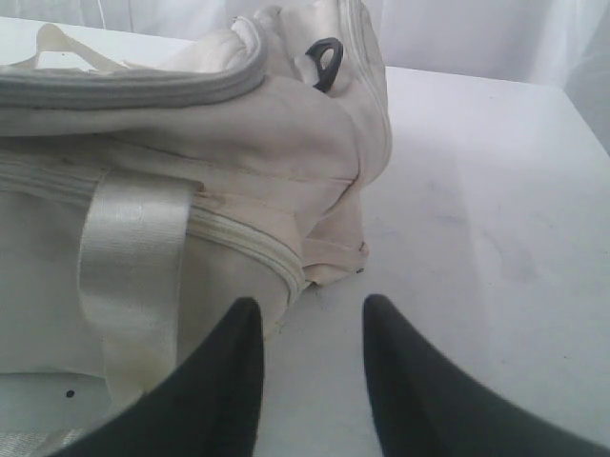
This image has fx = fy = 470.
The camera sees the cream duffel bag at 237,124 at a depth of 0.170 meters.
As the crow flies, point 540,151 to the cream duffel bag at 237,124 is 0.447 meters.
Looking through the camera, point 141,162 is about 0.167 meters away.
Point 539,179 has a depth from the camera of 0.468 meters.
